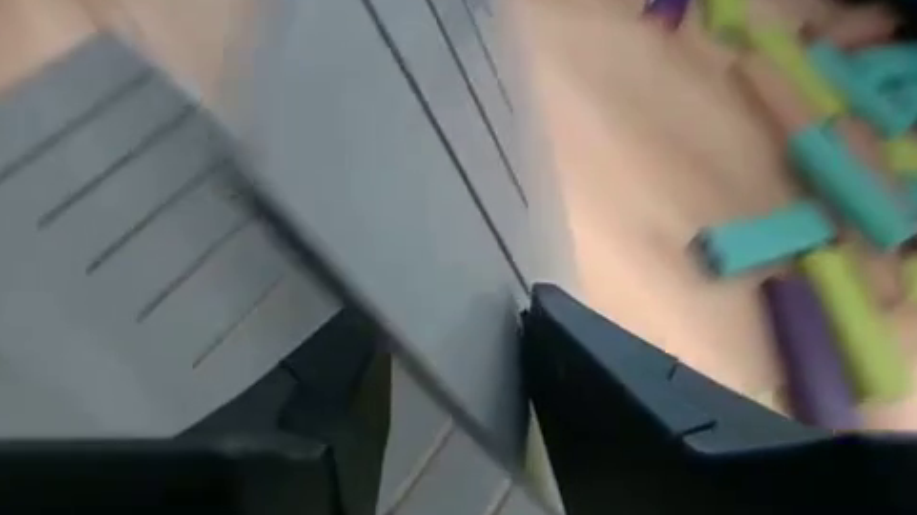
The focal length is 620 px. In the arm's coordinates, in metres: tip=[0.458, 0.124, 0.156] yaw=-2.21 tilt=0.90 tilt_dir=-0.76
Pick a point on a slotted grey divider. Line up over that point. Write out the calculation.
Slotted grey divider: at (52, 294)
Spot straight below the gripper: (371, 457)
Offset right in the image ≈ -0.138 m
Offset up in the image ≈ 0.060 m
Image right, in the arm's axes = (cos(yaw), sin(yaw)) = (cos(-2.21), sin(-2.21)) = (-0.597, -0.803)
Image up, in the arm's axes = (-sin(yaw), cos(yaw)) = (0.803, -0.597)
Move = offset right × image right + offset up × image up = -0.138 × (-0.597, -0.803) + 0.060 × (0.803, -0.597) = (0.131, 0.075) m
Target = tip + move = (0.458, 0.124) + (0.131, 0.075) = (0.589, 0.199) m
Distance to move = √(0.131² + 0.075²) = 0.151 m
Lined up to begin with (within 0.02 m)? 0.151 ≥ 0.02, so no
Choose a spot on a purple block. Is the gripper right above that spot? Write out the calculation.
Purple block: at (818, 391)
Spot straight below the gripper: (371, 457)
Offset right in the image ≈ 0.208 m
Offset up in the image ≈ 0.031 m
Image right, in the arm's axes = (cos(yaw), sin(yaw)) = (cos(-2.21), sin(-2.21)) = (-0.597, -0.803)
Image up, in the arm's axes = (-sin(yaw), cos(yaw)) = (0.803, -0.597)
Move = offset right × image right + offset up × image up = 0.208 × (-0.597, -0.803) + 0.031 × (0.803, -0.597) = (-0.099, -0.186) m
Target = tip + move = (0.458, 0.124) + (-0.099, -0.186) = (0.359, -0.062) m
Distance to move = √((-0.099)² + (-0.186)²) = 0.211 m
Lined up (within 0.02 m)? 0.211 ≥ 0.02, so no
